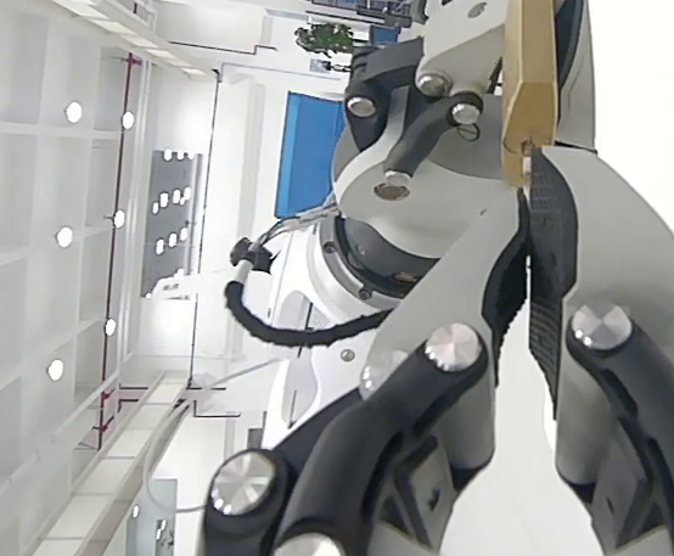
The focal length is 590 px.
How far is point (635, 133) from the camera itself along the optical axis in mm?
419

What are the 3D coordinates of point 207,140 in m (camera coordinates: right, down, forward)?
(-1.418, -1.596, 7.052)

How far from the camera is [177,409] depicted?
730.3cm

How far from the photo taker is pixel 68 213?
6.30 meters

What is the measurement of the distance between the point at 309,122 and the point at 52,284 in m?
4.89

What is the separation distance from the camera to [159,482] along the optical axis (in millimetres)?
7067

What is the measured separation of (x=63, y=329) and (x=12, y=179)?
1.66m

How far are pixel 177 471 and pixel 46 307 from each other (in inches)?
88.22

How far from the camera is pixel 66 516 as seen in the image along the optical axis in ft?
21.07

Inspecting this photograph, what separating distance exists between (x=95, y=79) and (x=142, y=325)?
109.17 inches

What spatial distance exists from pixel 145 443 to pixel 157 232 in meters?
2.25

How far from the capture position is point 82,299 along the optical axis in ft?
22.18

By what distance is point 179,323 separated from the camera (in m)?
7.49

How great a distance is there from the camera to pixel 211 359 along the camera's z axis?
7.50 meters

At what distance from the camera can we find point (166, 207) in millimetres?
7188

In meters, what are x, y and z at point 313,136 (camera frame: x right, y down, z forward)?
(-0.073, -0.520, 2.168)

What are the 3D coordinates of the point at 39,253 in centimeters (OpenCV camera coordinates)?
(-259.9, -25.4, 598.4)
